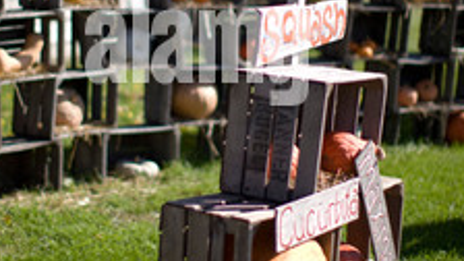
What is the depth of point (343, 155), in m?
4.33
